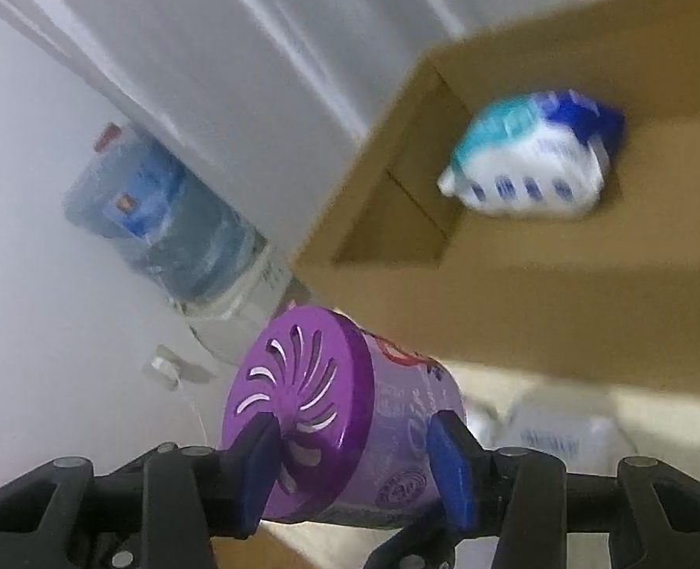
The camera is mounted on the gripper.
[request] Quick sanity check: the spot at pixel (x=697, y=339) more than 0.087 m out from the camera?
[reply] Yes
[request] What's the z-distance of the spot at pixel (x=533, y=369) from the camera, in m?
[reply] 0.29 m.
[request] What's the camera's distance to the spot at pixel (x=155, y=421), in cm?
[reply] 128 cm or so.
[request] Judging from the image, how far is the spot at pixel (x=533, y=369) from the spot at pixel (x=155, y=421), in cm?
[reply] About 117 cm apart.
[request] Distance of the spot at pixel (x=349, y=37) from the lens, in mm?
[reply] Somewhere near 584 mm.
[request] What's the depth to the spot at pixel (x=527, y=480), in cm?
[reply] The spot at pixel (x=527, y=480) sits about 8 cm away.
